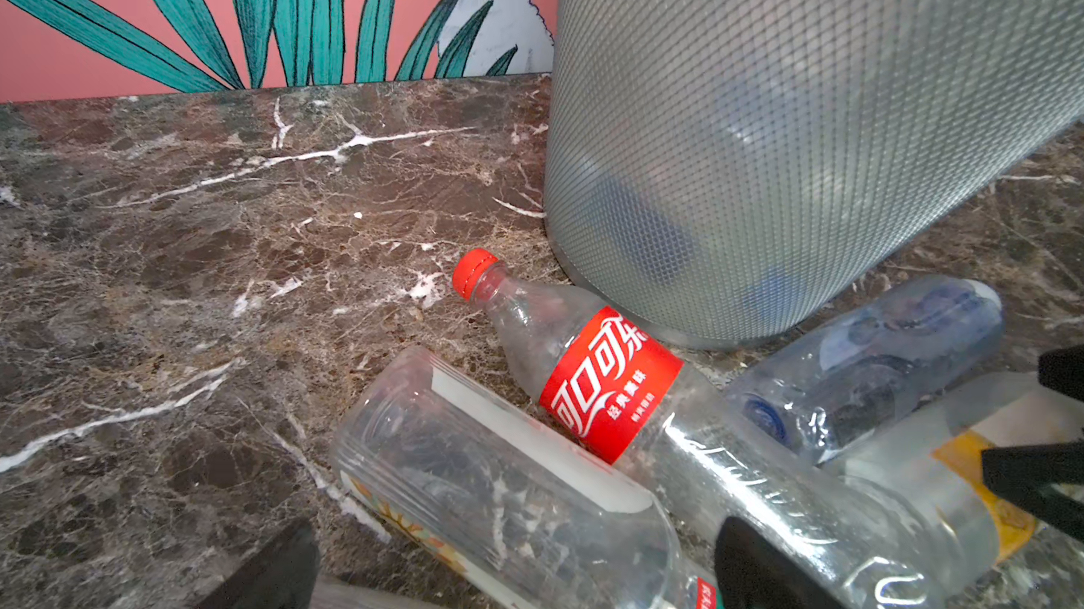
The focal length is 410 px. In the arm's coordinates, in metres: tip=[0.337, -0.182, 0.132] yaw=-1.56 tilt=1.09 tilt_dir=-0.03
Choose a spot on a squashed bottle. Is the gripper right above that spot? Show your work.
Squashed bottle: pixel (639, 406)
Spot straight below the gripper: (496, 570)
Gap right in the image ≈ 0.062 m
Gap up in the image ≈ 0.057 m
Image right, in the arm's axes = (cos(yaw), sin(yaw)) = (cos(-1.56), sin(-1.56)) = (0.011, -1.000)
Image up, in the arm's axes = (-sin(yaw), cos(yaw)) = (1.000, 0.011)
Move = gap right × image right + gap up × image up = 0.062 × (0.011, -1.000) + 0.057 × (1.000, 0.011) = (0.058, -0.061) m
Target = tip + move = (0.337, -0.182) + (0.058, -0.061) = (0.395, -0.243) m
Distance to move = √(0.058² + (-0.061)²) = 0.084 m
Lined up (within 0.02 m)? 0.084 ≥ 0.02, so no
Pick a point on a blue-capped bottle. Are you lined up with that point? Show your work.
Blue-capped bottle: pixel (848, 378)
Spot straight below the gripper: (496, 570)
Gap right in the image ≈ 0.173 m
Gap up in the image ≈ 0.075 m
Image right, in the arm's axes = (cos(yaw), sin(yaw)) = (cos(-1.56), sin(-1.56)) = (0.011, -1.000)
Image up, in the arm's axes = (-sin(yaw), cos(yaw)) = (1.000, 0.011)
Move = gap right × image right + gap up × image up = 0.173 × (0.011, -1.000) + 0.075 × (1.000, 0.011) = (0.077, -0.172) m
Target = tip + move = (0.337, -0.182) + (0.077, -0.172) = (0.414, -0.354) m
Distance to move = √(0.077² + (-0.172)²) = 0.188 m
Lined up (within 0.02 m)? 0.188 ≥ 0.02, so no
